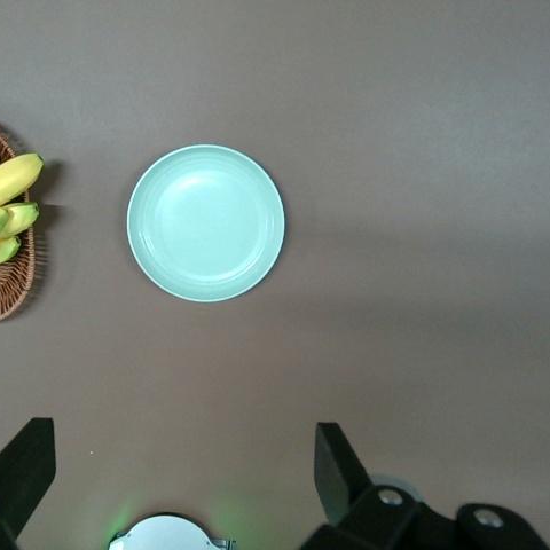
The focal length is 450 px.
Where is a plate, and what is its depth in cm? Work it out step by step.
Pixel: (206, 222)
Opposite edges: (126, 223), (284, 223)
Size in the image = 284 − 126 = 158 px
Actual size ≈ 19.9 cm
Depth = focal length × actual size / size in the image = 450 × 19.9 / 158 = 56.7 cm
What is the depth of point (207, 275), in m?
0.593
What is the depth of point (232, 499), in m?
0.693
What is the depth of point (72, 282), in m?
0.610
